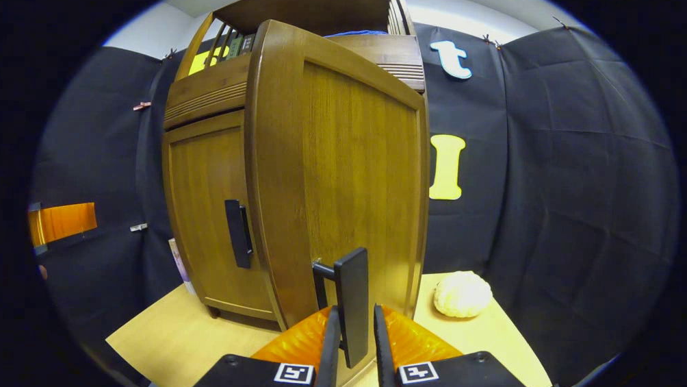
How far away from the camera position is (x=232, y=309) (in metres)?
0.456

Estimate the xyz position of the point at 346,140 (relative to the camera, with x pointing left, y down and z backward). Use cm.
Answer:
(-0.2, -5.3, -18.6)

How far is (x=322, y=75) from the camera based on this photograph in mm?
151

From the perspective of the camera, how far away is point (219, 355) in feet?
1.147

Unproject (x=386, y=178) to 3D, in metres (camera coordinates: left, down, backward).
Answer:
(-0.050, -0.020, -0.247)

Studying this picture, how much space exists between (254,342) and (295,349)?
552mm

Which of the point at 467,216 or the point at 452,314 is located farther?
the point at 467,216

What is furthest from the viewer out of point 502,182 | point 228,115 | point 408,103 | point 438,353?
point 502,182

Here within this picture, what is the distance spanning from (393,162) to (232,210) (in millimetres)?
276

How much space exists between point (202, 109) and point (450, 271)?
1.272 metres

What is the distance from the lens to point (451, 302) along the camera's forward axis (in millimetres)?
479

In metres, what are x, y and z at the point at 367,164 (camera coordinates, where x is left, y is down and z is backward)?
(-0.023, -0.033, -0.213)

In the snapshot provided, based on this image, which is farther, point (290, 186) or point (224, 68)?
point (224, 68)

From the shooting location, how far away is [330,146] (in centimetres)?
17.0

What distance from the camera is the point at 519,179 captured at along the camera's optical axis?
0.805 meters

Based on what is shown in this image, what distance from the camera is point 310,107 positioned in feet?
0.480

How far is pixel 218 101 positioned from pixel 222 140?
0.307 ft

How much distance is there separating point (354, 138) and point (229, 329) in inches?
26.68

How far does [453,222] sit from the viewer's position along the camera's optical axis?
3.134ft

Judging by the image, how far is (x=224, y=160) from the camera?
0.358 metres

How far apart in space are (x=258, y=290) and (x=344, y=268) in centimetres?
40.4

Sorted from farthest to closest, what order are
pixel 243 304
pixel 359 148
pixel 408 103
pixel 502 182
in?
pixel 502 182 > pixel 243 304 > pixel 408 103 > pixel 359 148

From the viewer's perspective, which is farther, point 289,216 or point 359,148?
point 359,148
